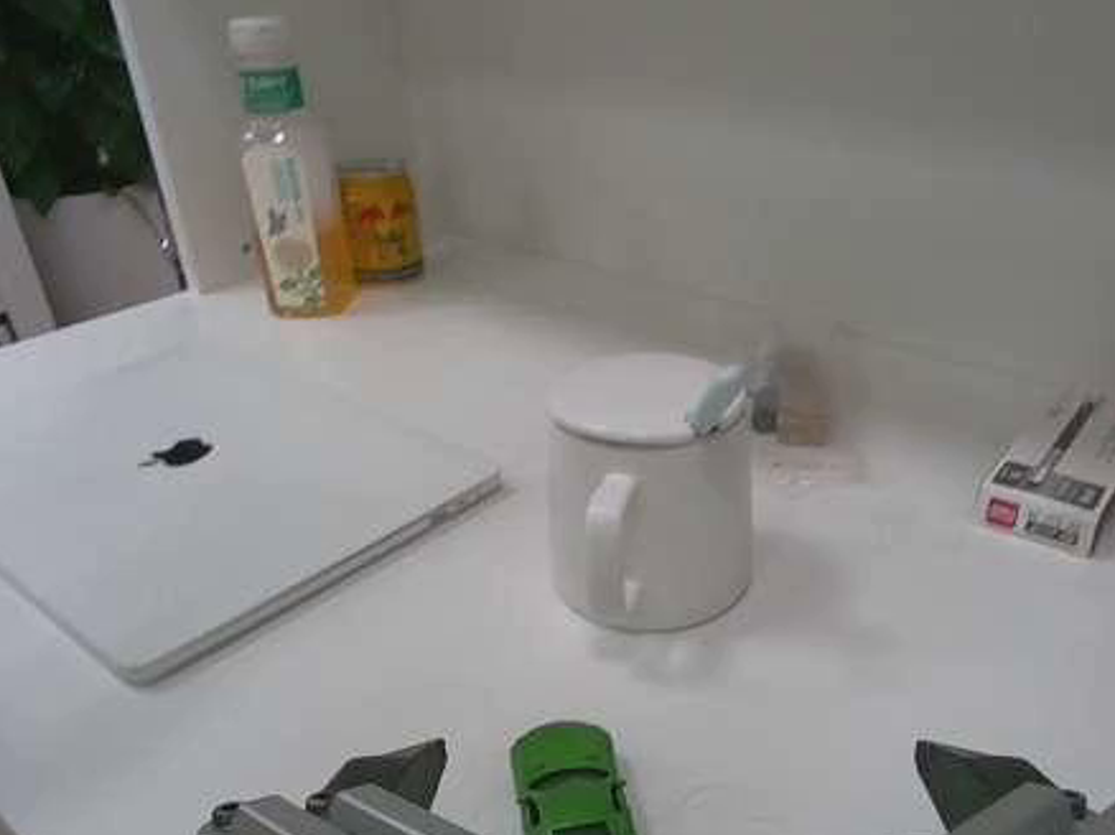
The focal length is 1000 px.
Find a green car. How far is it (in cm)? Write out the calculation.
Position in the image: (574, 787)
Endpoints: (519, 800), (621, 779)
Size in pixels = sqrt((621 - 519)**2 + (800 - 779)**2) = 104 px
Physical size ~ 3.5 cm
Distance from the camera = focal length * physical size / size in pixels = 1000 * 3.5 / 104 = 33.7 cm
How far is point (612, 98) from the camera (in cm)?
75.3
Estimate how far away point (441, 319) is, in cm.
75.3
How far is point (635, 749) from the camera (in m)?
0.377
